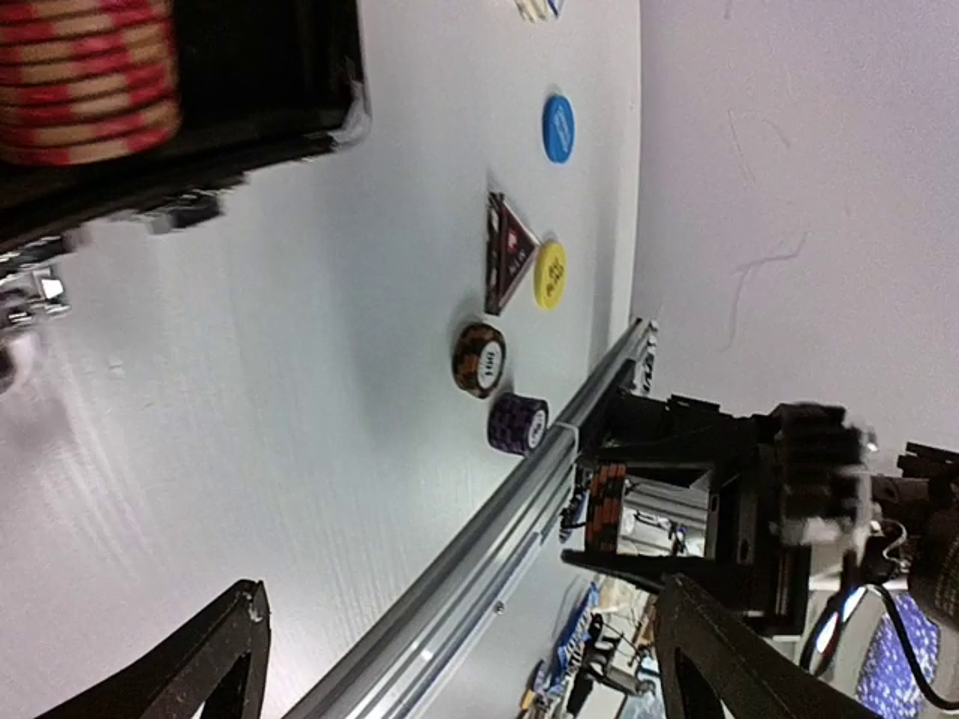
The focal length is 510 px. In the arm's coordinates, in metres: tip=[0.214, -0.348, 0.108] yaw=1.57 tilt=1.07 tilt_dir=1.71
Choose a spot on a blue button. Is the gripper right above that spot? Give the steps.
Blue button: at (556, 126)
Spot straight below the gripper: (179, 470)
Error right in the image ≈ 0.281 m
Error up in the image ≈ 0.124 m
Image right, in the arm's axes = (cos(yaw), sin(yaw)) = (cos(1.57), sin(1.57)) = (0.001, 1.000)
Image up, in the arm's axes = (-sin(yaw), cos(yaw)) = (-1.000, 0.001)
Move = error right × image right + error up × image up = 0.281 × (0.001, 1.000) + 0.124 × (-1.000, 0.001) = (-0.124, 0.281) m
New position = tip + move = (0.214, -0.348) + (-0.124, 0.281) = (0.090, -0.067) m
Length of the move = √((-0.124)² + 0.281²) = 0.307 m
Lined up (within 0.02 m)? 0.307 ≥ 0.02, so no
